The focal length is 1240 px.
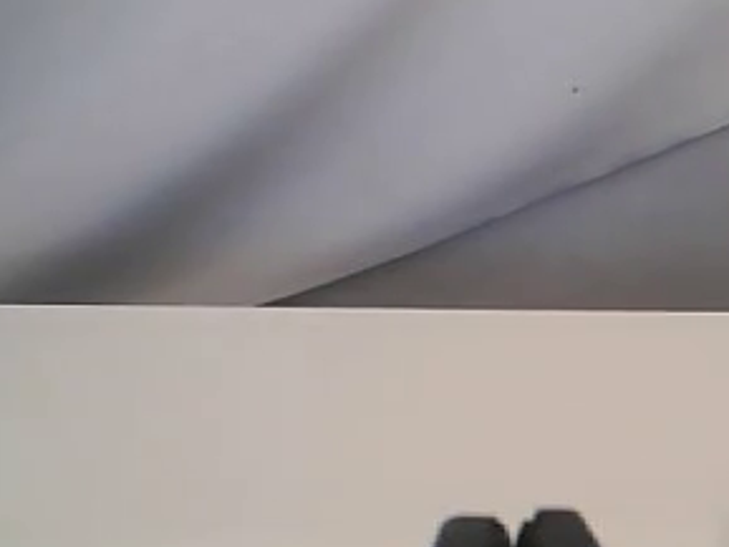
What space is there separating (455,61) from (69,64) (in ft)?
0.877

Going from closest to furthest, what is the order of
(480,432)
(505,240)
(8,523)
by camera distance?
(8,523) < (480,432) < (505,240)

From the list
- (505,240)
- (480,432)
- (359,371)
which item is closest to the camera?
(480,432)

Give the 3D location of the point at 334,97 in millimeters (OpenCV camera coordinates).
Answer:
(-21, -128, 912)

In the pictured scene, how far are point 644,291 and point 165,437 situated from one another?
534 mm

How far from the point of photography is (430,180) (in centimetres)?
94.4

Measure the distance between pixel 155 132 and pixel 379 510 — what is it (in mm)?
467

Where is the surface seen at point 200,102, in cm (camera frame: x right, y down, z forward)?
(-11.5, -12.1, 90.7)

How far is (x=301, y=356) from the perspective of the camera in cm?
65.8

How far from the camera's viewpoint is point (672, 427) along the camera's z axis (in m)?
0.585

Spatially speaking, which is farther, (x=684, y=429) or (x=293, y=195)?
(x=293, y=195)

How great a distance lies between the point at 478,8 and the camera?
89.3 centimetres

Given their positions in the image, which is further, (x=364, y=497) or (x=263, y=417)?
(x=263, y=417)

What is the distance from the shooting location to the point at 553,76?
91.8 cm

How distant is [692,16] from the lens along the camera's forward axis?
90.8 centimetres

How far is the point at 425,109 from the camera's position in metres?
0.920

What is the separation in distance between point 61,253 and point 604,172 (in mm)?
411

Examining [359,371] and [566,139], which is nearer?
[359,371]

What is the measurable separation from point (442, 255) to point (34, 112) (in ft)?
1.025

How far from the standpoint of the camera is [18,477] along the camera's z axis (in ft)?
1.801

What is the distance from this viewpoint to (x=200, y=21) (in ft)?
2.904

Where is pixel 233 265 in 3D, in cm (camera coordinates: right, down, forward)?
(-9.9, -0.5, 96.4)

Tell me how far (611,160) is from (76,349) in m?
0.460
